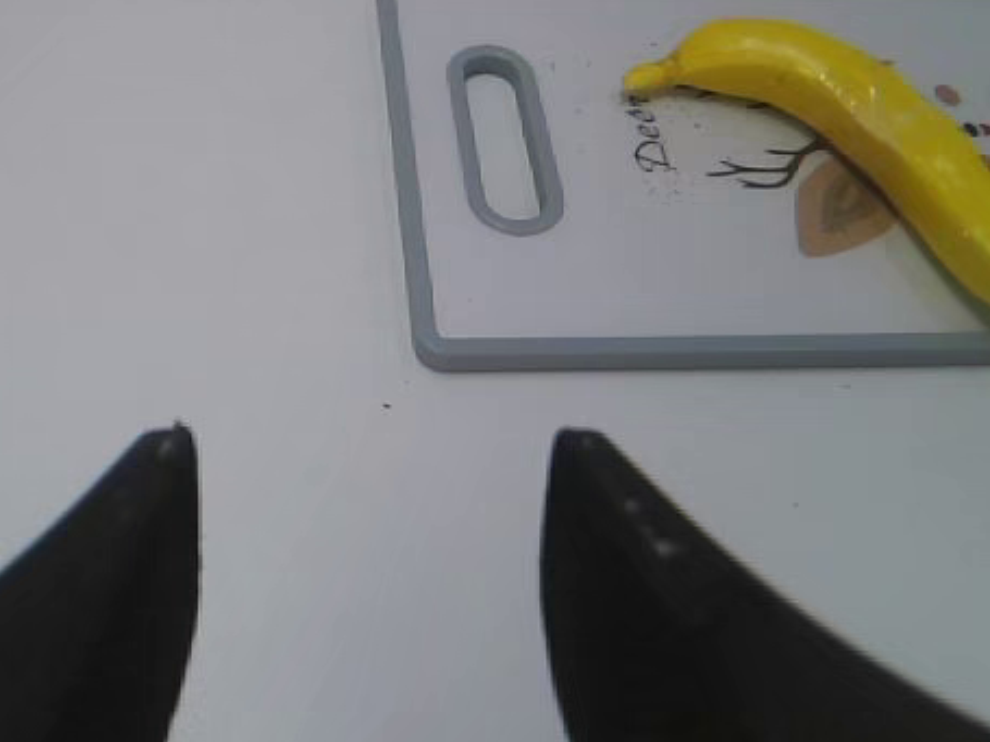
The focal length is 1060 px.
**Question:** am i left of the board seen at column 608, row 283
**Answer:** Yep.

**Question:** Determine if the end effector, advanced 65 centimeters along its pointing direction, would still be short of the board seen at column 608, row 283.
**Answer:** Nope.

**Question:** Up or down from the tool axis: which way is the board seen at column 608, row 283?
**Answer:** Down.

